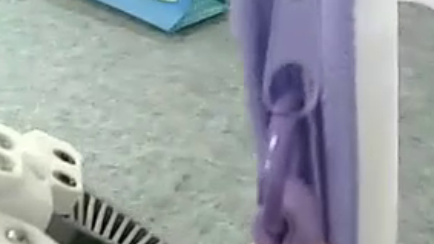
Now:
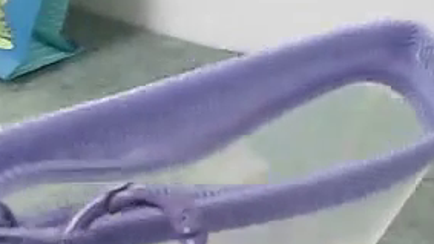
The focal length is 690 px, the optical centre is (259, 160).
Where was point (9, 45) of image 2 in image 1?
out of view
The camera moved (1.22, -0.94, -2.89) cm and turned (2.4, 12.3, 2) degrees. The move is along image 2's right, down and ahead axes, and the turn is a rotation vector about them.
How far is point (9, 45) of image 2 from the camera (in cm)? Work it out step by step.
Match in image 1: out of view, so can't triangulate
Depth ≈ 55.4 cm
